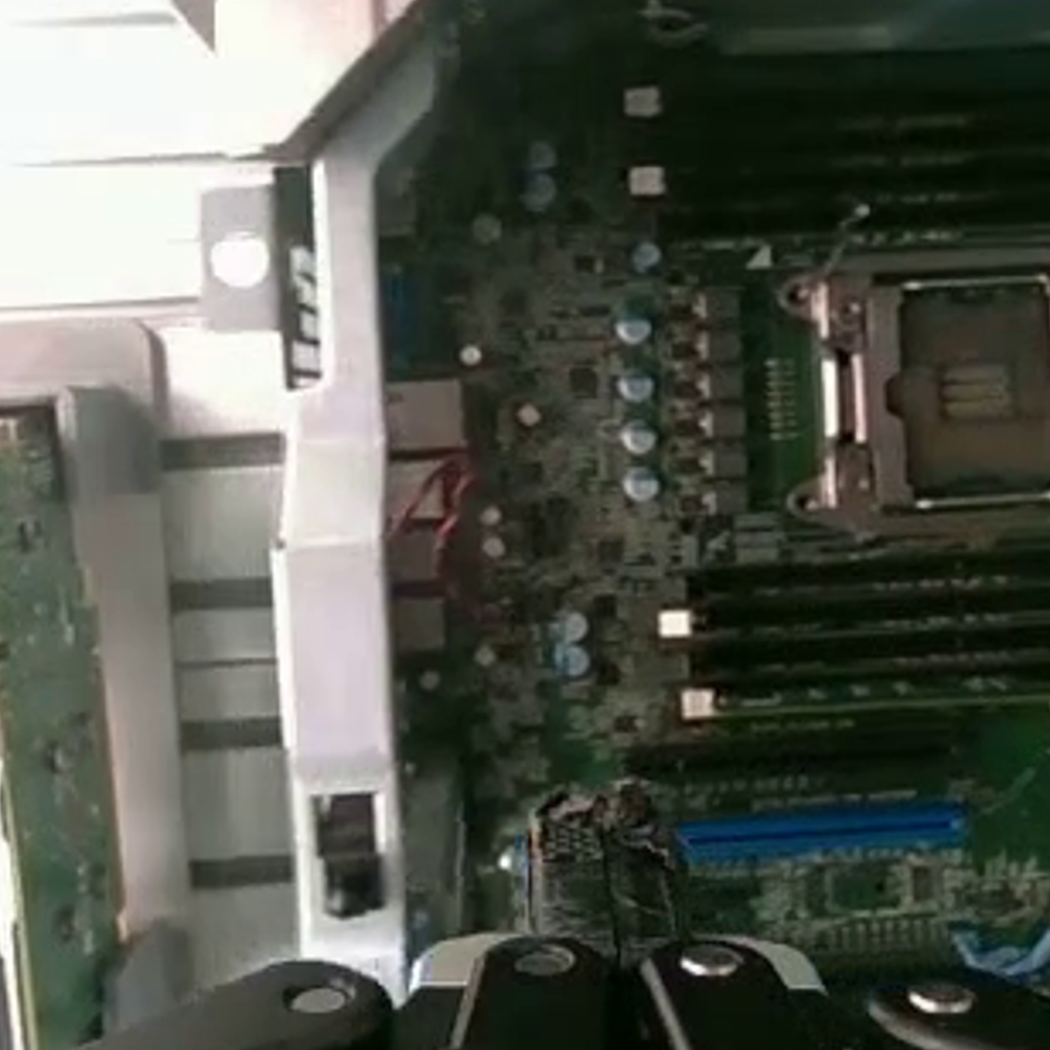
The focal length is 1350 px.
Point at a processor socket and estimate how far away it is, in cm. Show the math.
Position in the image: (976, 369)
Edge pixels: (965, 254), (974, 526)
Span in pixels = sqrt((974 - 965)^2 + (526 - 254)^2) = 272 px
Actual span ≈ 7.3 cm
Depth = focal length * actual span / span in pixels = 1350 * 7.3 / 272 = 36.2 cm
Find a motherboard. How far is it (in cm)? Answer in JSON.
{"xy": [932, 492], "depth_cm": 36.0}
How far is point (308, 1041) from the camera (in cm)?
9.5
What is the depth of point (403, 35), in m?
0.216
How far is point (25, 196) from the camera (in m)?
0.373
